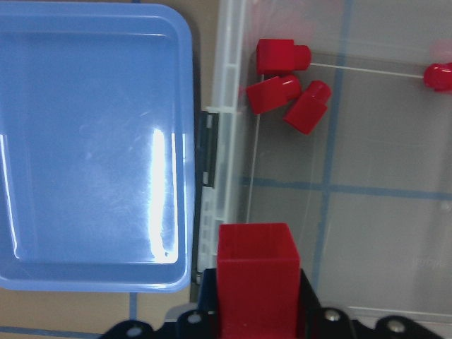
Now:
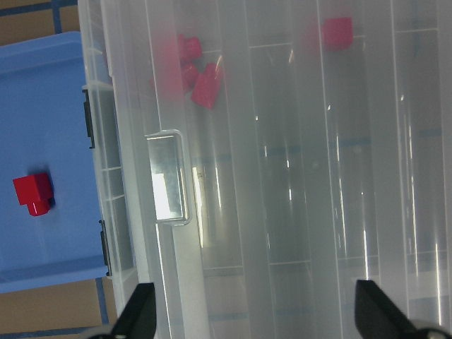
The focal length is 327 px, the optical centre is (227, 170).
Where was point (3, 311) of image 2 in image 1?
[17, 305]
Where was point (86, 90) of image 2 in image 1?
[216, 114]
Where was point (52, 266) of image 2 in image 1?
[83, 267]
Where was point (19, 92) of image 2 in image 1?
[76, 62]
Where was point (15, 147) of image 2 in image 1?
[60, 126]
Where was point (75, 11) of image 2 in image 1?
out of view
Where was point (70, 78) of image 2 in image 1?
[142, 59]
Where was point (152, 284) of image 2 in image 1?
on the gripper
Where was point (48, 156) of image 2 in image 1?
[99, 144]
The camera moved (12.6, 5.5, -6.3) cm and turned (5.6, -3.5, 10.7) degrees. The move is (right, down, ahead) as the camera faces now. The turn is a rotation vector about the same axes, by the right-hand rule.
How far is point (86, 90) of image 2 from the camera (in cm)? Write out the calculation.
Match in image 1: (216, 114)
Lens distortion: small
Without the rotation = (216, 114) rotated by (-5.6, 3.5, -10.7) degrees = (229, 147)
Shift in x = 229 - 86 = 143 px
Pixels from centre = 229 - 227 = 2 px
Depth = (focal length × move right - pixels from centre × move ahead) / shift = (327 × 12.6 - 2 × (-6.3)) / 143 = (4120.2 - (-12.6)) / 143 = 4132.8 / 143 = 28.9 cm
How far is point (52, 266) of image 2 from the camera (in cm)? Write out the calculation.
Match in image 1: (83, 267)
Lens distortion: small
Without the rotation = (83, 267) rotated by (-5.6, 3.5, -10.7) degrees = (125, 324)
Shift in x = 125 - 52 = 73 px
Pixels from centre = 125 - 227 = -102 px
Depth = (focal length × move right - pixels from centre × move ahead) / shift = (327 × 12.6 - (-102) × (-6.3)) / 73 = (4120.2 - 642.6) / 73 = 3477.6 / 73 = 47.6 cm
